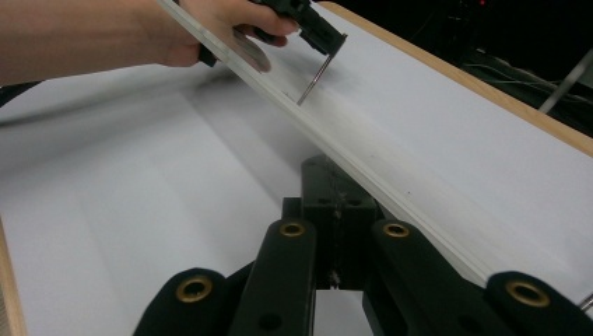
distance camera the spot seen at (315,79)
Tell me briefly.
Roughly 0.375m.
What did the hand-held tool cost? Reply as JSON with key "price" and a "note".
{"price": null, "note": "The photo can't show what the tool cost."}
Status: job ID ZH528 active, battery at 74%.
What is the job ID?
The job ID is ZH528.
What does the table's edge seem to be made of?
The table's edge seems to be made of wood.
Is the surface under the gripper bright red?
No, the surface under the gripper is white.
